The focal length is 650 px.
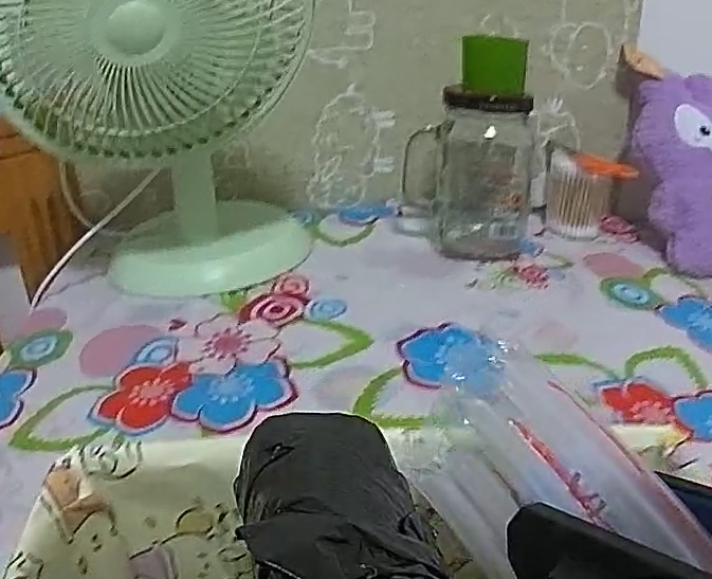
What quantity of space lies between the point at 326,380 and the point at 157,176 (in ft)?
1.147

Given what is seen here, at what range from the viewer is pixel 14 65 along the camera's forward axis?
37.4 cm

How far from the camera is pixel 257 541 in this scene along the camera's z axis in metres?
0.102

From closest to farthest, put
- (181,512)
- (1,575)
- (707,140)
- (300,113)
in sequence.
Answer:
(181,512) < (1,575) < (707,140) < (300,113)

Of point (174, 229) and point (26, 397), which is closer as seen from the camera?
point (26, 397)

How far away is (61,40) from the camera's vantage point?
1.185ft

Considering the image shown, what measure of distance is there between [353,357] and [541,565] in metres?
0.301

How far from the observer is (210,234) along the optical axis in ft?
1.770

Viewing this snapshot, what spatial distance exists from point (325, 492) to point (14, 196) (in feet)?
1.938

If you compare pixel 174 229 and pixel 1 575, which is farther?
pixel 174 229

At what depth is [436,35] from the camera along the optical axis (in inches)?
23.65

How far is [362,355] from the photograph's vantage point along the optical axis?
410 millimetres

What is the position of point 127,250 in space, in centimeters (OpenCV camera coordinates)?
(-19.4, -4.1, 54.0)

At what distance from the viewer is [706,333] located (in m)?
0.449

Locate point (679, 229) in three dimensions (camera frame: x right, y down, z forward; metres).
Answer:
(0.291, -0.071, 0.548)

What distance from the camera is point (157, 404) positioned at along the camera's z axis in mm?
369

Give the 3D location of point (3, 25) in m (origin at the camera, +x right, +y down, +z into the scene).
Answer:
(-0.221, -0.190, 0.359)

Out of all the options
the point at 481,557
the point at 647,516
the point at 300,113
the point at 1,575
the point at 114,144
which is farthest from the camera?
the point at 300,113

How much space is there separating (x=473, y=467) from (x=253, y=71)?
33.9cm

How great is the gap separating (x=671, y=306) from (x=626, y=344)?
9.1 centimetres

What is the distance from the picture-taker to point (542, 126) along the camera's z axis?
0.643m

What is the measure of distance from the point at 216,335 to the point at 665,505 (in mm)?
364

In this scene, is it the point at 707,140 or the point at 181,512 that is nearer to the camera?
the point at 181,512
